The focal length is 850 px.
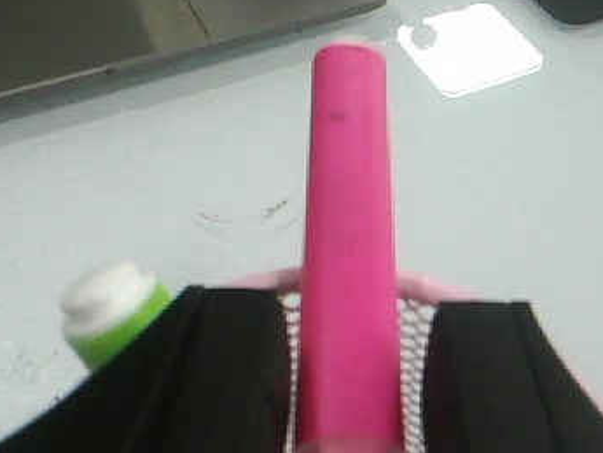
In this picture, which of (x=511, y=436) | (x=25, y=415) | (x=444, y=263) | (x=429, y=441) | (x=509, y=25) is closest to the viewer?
(x=511, y=436)

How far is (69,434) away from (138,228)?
21.4cm

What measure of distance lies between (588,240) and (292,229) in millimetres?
99

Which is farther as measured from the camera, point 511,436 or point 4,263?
point 4,263

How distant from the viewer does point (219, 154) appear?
31.6cm

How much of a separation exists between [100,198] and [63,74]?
2.54 inches

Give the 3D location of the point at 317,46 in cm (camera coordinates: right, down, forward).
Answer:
(0.7, -7.6, 35.8)

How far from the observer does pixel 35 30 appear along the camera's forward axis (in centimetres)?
35.9

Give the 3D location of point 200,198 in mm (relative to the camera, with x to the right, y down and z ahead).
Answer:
(-35, -10, 302)

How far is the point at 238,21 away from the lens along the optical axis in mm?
358

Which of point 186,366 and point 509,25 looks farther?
point 509,25

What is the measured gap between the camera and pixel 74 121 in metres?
0.333

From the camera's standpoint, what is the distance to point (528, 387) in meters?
0.094

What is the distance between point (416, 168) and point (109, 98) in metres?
0.125

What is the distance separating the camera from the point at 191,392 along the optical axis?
0.311ft

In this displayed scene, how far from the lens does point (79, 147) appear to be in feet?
1.059

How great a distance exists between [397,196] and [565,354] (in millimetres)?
80

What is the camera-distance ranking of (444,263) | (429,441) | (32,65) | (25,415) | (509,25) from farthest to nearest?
(509,25) > (32,65) > (444,263) > (25,415) > (429,441)

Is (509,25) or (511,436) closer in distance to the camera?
(511,436)

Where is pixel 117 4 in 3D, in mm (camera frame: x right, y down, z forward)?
(-79, -95, 369)

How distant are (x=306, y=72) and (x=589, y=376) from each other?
0.167 metres

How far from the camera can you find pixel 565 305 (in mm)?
264

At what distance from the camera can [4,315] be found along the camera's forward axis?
0.895 feet
